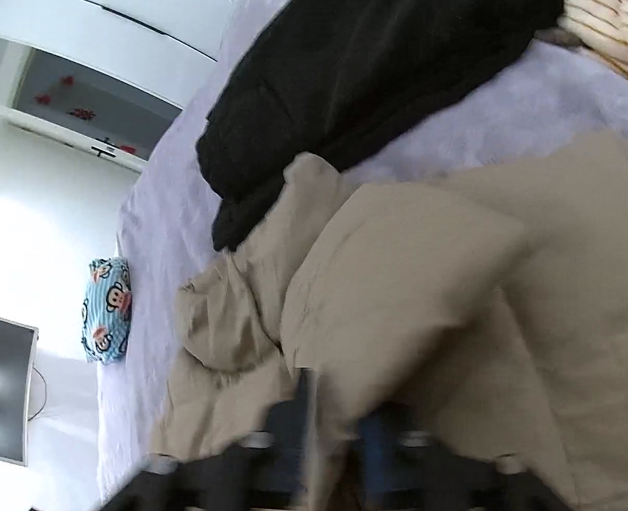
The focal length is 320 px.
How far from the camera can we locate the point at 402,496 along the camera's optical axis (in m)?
0.055

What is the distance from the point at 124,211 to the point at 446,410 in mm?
1045

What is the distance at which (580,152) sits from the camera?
131 millimetres

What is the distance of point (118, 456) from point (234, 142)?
0.705 m

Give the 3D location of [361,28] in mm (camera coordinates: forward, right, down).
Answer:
(247, 40, -216)

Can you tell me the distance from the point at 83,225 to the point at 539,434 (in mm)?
2429

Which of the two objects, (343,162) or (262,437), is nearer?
(262,437)

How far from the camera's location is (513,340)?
0.121 m

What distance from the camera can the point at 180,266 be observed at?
1.696ft

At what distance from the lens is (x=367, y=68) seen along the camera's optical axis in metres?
0.243

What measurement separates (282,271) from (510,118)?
0.196 m

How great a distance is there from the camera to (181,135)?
28.46 inches

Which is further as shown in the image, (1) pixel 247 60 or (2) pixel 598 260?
(1) pixel 247 60

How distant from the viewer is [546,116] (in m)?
0.158

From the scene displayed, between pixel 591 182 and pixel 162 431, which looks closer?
pixel 591 182

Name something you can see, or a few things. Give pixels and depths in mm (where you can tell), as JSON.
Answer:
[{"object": "jacket", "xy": [523, 333], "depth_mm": 127}, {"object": "black garment", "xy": [368, 46], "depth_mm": 241}, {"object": "cream striped garment", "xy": [627, 9]}]

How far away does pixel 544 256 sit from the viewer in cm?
12.8

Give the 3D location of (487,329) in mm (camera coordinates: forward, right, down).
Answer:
(125, 77, 31)
